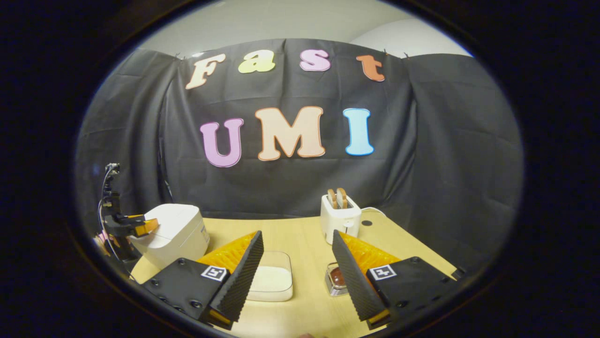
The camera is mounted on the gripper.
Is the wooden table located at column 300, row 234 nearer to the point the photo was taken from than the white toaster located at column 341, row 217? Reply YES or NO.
NO
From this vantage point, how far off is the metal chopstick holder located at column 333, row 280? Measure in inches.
10.0 in
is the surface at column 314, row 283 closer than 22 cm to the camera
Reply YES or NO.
NO
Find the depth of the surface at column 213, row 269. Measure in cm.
6.1 cm
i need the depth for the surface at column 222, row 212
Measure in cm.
80.3 cm
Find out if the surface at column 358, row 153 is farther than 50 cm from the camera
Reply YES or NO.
YES
